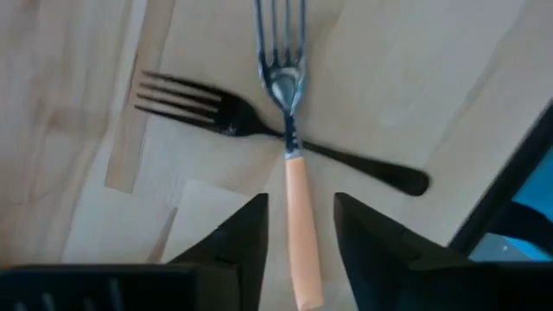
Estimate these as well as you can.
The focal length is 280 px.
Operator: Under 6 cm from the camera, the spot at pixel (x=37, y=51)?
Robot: no
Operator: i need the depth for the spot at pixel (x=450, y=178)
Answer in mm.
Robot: ~180 mm
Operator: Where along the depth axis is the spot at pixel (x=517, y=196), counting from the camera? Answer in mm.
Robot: ~185 mm
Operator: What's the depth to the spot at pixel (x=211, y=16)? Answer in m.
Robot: ~0.137 m
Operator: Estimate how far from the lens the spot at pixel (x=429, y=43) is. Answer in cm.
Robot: ~15.0 cm
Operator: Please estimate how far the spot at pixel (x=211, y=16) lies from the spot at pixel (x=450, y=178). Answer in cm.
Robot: ~17.2 cm
